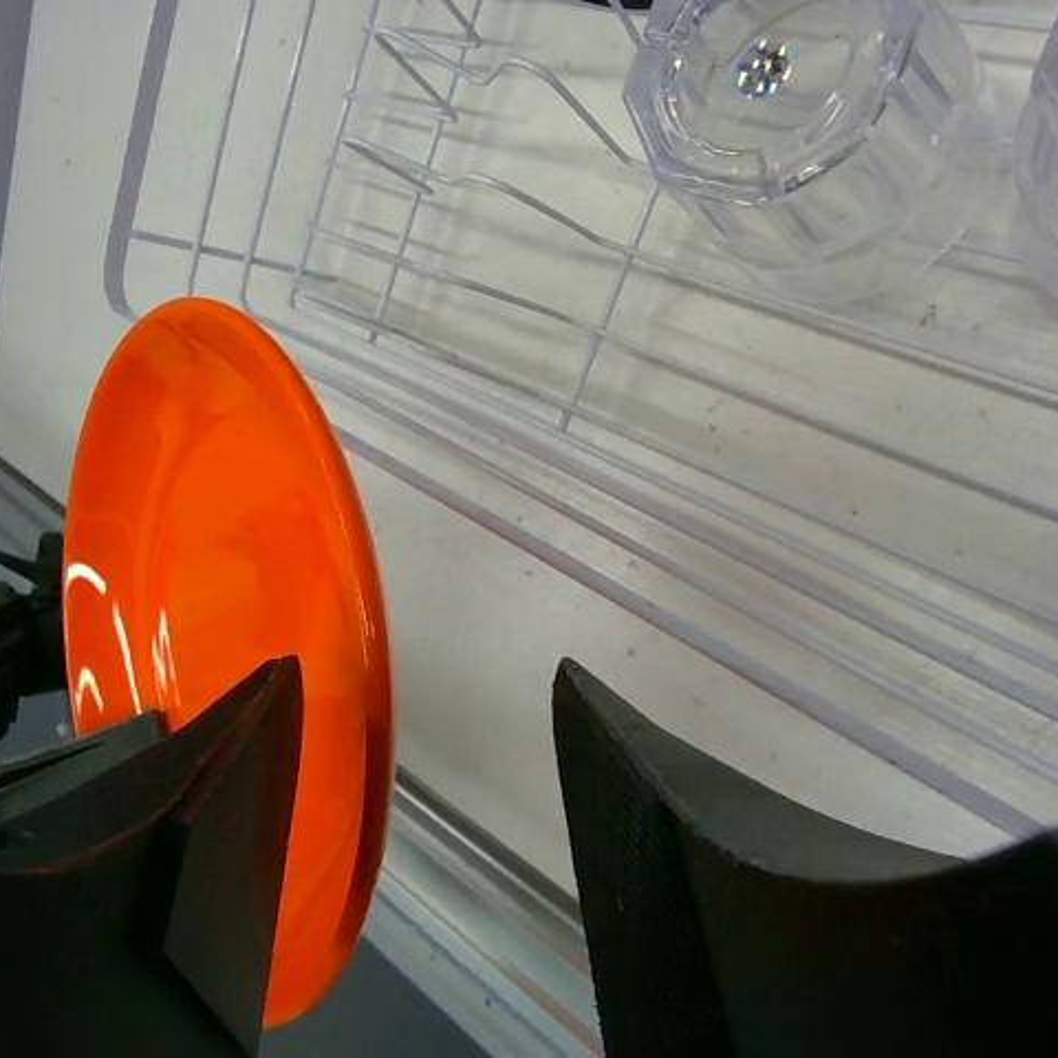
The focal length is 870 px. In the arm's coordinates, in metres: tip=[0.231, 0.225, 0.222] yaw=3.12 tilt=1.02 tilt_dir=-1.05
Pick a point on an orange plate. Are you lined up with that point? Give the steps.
Orange plate: pixel (219, 549)
Where the gripper would land, going straight down: (421, 647)
Offset right in the image ≈ -0.073 m
Offset up in the image ≈ 0.013 m
Image right, in the arm's axes = (cos(yaw), sin(yaw)) = (cos(3.12), sin(3.12)) = (-1.000, 0.022)
Image up, in the arm's axes = (-sin(yaw), cos(yaw)) = (-0.022, -1.000)
Move = offset right × image right + offset up × image up = -0.073 × (-1.000, 0.022) + 0.013 × (-0.022, -1.000) = (0.073, -0.015) m
Goal = tip + move = (0.231, 0.225) + (0.073, -0.015) = (0.304, 0.210) m
Length of the move = √(0.073² + (-0.015)²) = 0.075 m
Lined up (within 0.02 m)? 0.075 ≥ 0.02, so no
